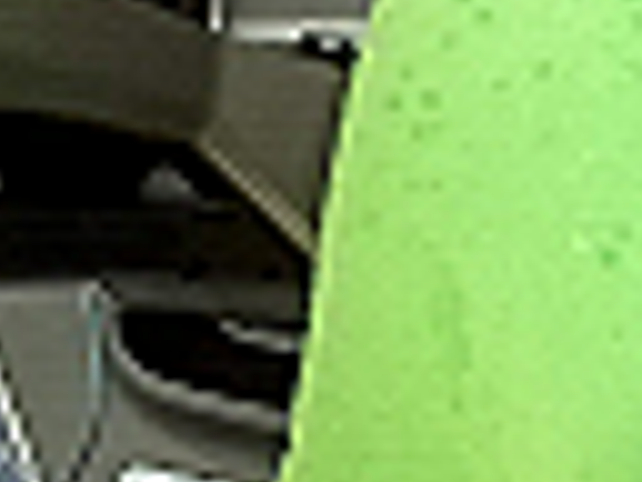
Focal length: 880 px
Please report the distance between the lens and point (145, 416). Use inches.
19.5 in
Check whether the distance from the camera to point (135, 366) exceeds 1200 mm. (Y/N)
N
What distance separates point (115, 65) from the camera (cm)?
24.8 cm
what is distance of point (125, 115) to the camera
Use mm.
255 mm
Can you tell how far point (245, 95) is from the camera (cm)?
28.2 cm
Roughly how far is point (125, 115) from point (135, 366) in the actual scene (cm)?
23.6 cm
